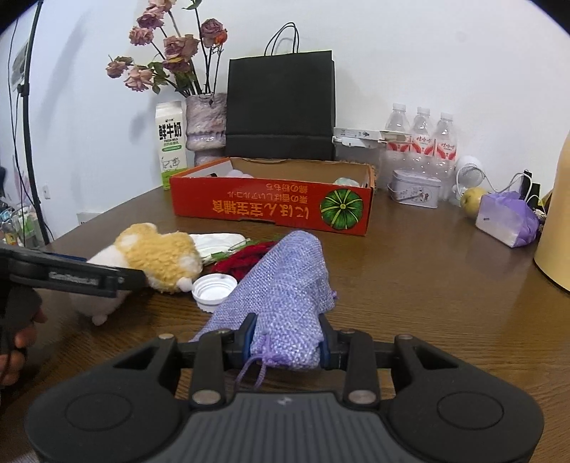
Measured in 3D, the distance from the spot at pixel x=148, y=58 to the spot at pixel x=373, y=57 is 715 millimetres.
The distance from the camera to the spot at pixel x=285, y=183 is 355 millimetres.
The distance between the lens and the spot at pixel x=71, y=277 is 133 millimetres.
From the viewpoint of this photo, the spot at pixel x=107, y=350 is 171 millimetres away.
